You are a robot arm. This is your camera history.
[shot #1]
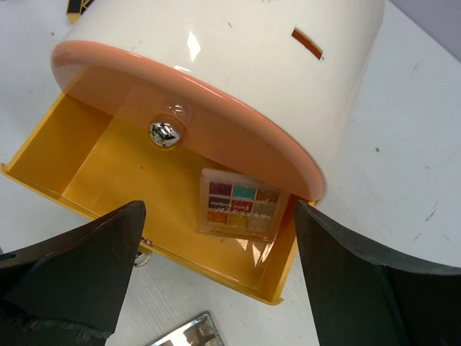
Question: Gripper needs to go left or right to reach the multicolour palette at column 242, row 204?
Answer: right

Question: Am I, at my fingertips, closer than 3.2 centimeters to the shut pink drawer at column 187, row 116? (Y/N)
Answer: N.

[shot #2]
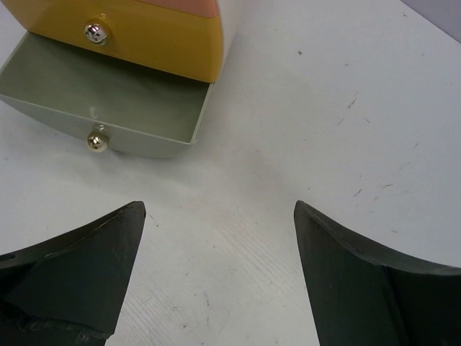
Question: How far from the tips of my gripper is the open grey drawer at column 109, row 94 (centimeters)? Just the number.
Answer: 29.3

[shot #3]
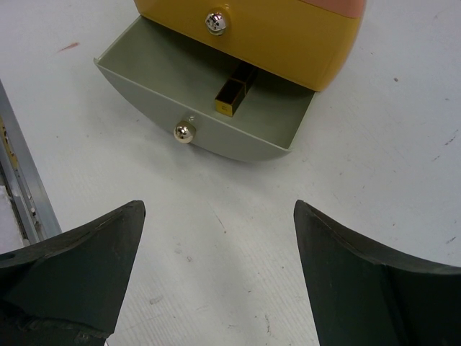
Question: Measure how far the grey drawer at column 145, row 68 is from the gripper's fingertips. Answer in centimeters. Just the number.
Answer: 24.7

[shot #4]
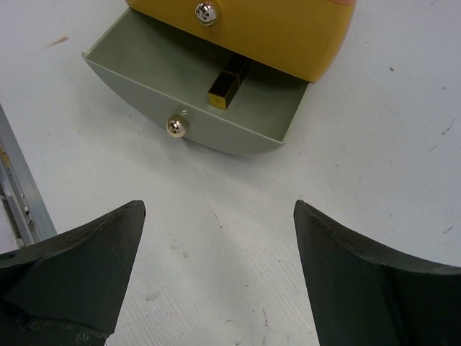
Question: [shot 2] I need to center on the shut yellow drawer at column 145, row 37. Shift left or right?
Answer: left

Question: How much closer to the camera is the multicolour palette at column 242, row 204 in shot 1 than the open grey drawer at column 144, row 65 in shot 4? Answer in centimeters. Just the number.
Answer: 7.7

